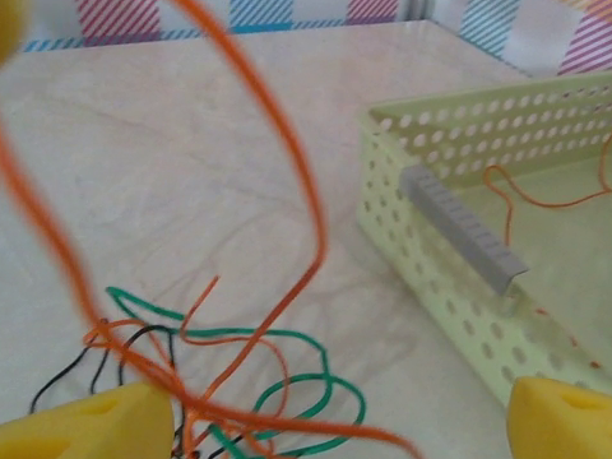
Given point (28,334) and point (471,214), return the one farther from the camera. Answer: point (28,334)
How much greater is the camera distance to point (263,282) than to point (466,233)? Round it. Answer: 3 inches
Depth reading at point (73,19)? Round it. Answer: 22 inches
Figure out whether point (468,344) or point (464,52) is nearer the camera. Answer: point (468,344)
